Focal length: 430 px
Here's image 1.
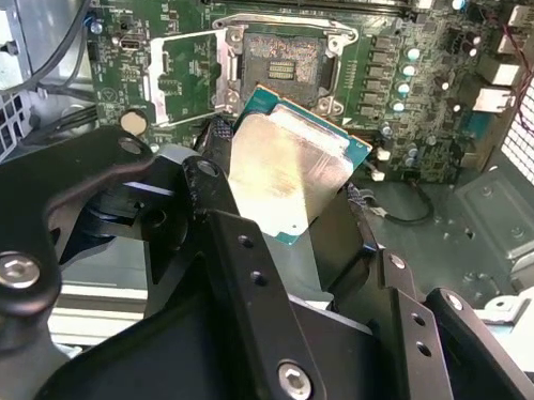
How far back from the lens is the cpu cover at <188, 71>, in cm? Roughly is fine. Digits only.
31
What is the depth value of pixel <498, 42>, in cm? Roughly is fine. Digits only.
29
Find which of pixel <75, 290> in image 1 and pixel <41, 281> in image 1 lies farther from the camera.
pixel <75, 290> in image 1
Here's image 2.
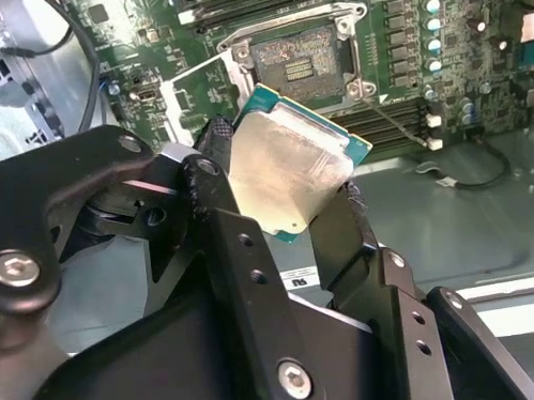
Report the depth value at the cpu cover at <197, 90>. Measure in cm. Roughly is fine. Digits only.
31
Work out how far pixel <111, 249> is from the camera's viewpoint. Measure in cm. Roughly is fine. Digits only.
35
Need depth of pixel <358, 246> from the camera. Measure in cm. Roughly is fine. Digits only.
13
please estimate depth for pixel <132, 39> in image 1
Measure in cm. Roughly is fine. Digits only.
29
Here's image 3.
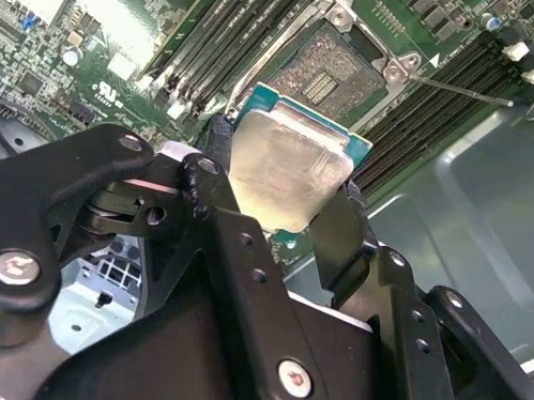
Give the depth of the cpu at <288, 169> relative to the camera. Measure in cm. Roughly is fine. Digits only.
14
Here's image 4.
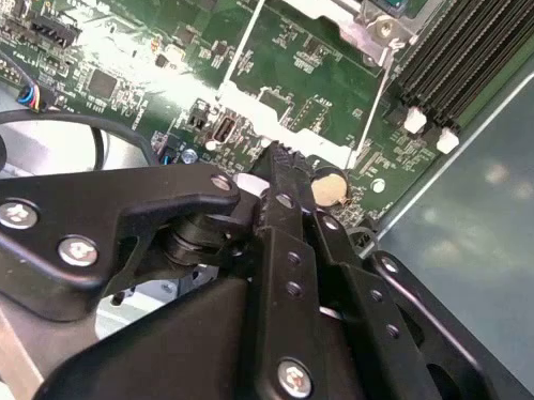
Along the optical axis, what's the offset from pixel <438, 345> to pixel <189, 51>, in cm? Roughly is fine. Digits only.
8
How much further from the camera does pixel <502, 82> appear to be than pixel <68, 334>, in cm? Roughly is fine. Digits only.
14
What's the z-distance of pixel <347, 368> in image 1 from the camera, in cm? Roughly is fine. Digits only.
8
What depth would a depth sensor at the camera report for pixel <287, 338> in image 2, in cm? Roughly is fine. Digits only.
7
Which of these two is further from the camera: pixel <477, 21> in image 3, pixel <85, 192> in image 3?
pixel <477, 21> in image 3
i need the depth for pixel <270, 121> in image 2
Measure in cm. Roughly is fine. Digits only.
13
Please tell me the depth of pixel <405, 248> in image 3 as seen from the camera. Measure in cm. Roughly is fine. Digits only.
26
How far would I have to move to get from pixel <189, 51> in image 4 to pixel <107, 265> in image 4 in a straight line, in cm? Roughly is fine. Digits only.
14
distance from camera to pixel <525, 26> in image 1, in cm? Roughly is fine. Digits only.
28
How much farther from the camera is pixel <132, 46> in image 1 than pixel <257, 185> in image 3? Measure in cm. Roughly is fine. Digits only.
14
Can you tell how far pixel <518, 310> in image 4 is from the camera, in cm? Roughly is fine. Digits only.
15
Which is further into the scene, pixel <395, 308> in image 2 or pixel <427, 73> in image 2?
pixel <427, 73> in image 2
